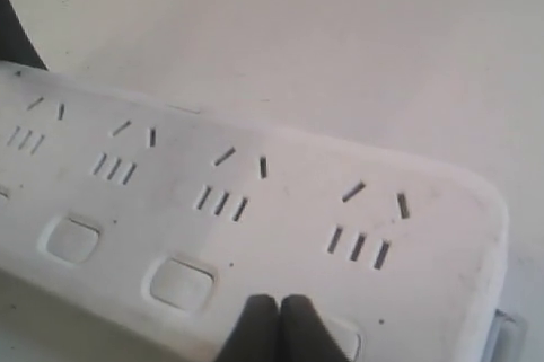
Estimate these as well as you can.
Along the line the hand is pointing, how far ahead of the fingertips does the power strip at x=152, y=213 lie? Reply in plain English.
Approximately 37 millimetres.
What left/right and up/down correction puts the power strip dead ahead of the jaws? Reply in plain English.
Roughly 30 millimetres left and 15 millimetres up.
